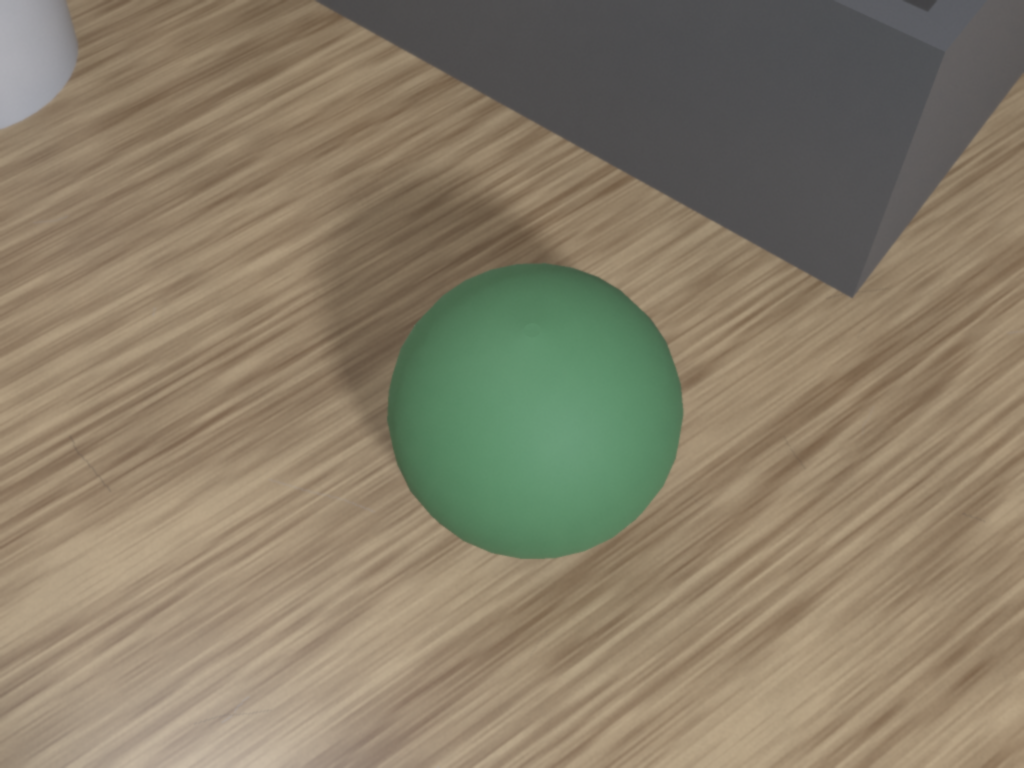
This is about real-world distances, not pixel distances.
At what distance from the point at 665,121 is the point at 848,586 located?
0.111 metres

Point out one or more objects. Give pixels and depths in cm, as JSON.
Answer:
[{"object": "ball", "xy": [535, 411], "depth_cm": 20.0}]

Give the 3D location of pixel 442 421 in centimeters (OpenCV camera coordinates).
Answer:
(-1.2, 0.7, 20.5)

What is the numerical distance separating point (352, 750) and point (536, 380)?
0.269ft

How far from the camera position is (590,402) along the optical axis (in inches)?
7.93

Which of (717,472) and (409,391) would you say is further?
(717,472)

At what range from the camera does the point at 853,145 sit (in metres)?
0.238

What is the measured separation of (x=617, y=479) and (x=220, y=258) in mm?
128

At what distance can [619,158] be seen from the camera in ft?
0.957

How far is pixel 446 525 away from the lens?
219 millimetres

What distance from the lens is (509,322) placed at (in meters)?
0.205

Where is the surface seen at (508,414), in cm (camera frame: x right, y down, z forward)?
(-0.1, 0.5, 20.0)

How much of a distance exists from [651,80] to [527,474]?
0.352 ft

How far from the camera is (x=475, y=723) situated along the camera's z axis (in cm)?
22.6

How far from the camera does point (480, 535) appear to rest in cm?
21.4

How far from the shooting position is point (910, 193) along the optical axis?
0.261 meters

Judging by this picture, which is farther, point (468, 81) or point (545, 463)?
point (468, 81)

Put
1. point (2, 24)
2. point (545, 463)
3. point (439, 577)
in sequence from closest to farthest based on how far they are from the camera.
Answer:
point (545, 463)
point (439, 577)
point (2, 24)
